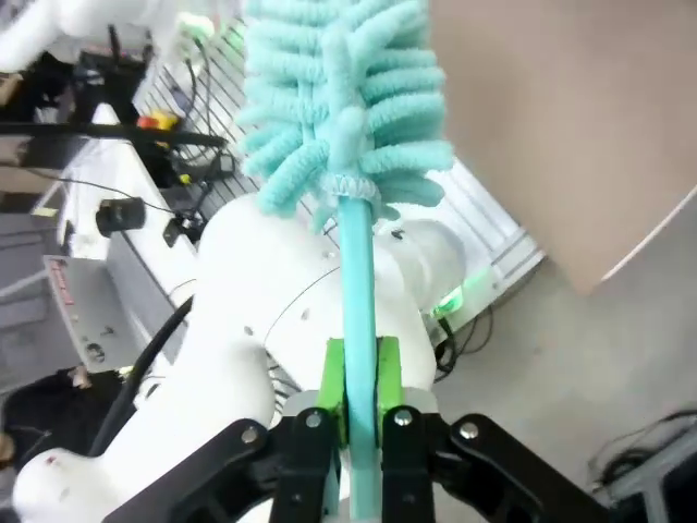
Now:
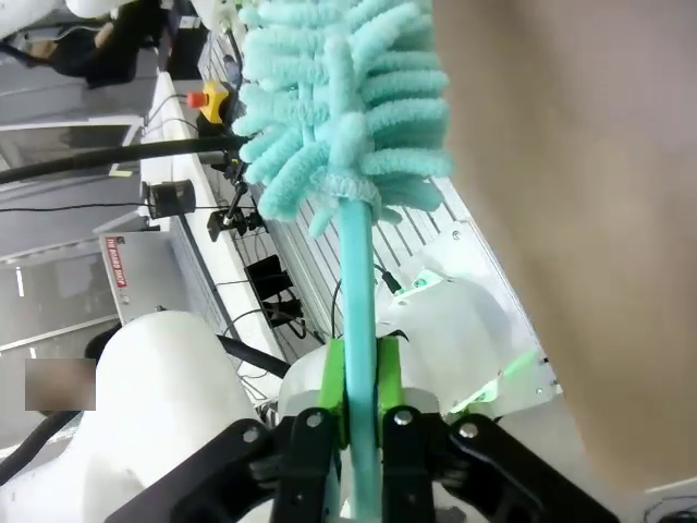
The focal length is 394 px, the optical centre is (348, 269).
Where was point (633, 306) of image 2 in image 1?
[550, 161]
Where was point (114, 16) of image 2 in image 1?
[22, 68]
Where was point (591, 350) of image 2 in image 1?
[534, 194]
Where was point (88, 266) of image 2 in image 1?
out of view
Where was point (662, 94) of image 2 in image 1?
[541, 57]
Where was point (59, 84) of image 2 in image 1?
out of view
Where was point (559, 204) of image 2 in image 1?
[495, 119]
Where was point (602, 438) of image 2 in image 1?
[559, 250]
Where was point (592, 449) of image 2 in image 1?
[556, 261]
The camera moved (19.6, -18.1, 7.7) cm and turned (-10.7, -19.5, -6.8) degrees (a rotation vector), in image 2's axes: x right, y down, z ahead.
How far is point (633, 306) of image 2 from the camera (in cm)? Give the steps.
In image 1: (550, 161)
Lens distortion: too large to triangulate
Depth by eye ≈ 20.5 cm
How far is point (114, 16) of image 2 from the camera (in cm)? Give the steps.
In image 1: (22, 68)
Lens distortion: too large to triangulate
Depth by eye ≈ 165.7 cm
